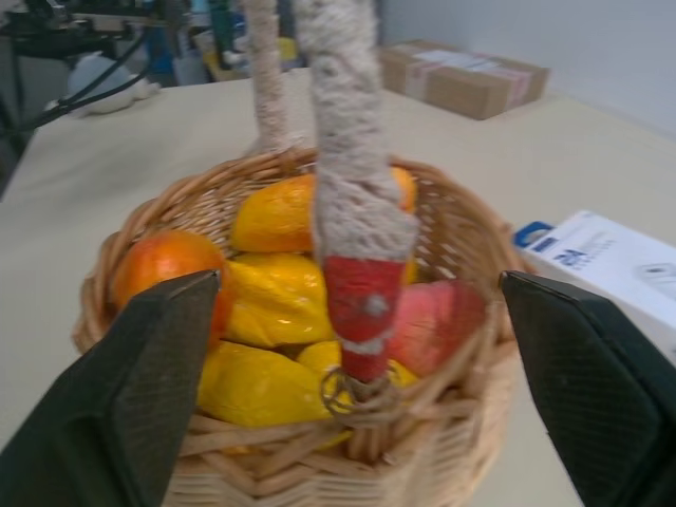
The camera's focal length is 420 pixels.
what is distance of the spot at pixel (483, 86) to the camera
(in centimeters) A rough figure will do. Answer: It's 57 cm away.
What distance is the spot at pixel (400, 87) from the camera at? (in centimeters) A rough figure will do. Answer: The depth is 68 cm.
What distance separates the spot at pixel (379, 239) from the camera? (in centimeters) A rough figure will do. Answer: Roughly 8 cm from the viewpoint.
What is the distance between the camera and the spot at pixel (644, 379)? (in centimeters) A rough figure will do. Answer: 6 cm.
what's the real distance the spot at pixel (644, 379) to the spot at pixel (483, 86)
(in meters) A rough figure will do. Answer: About 0.59 m, straight-line.
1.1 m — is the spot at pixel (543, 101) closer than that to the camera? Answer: yep
